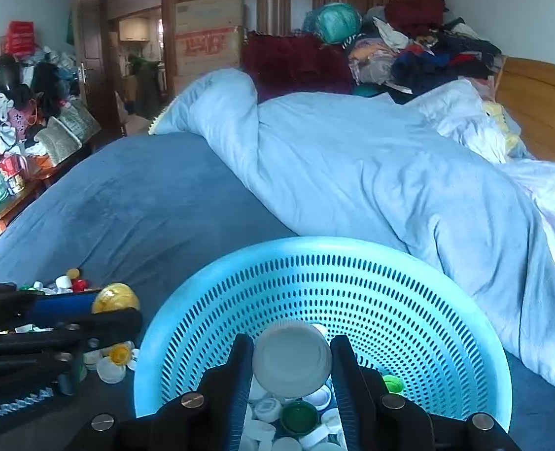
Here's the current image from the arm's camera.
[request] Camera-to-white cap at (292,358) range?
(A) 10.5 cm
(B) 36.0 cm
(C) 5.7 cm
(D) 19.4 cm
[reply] (A)
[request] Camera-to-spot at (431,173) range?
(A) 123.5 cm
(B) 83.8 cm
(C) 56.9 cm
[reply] (C)
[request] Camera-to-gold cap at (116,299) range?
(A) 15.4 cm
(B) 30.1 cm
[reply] (A)
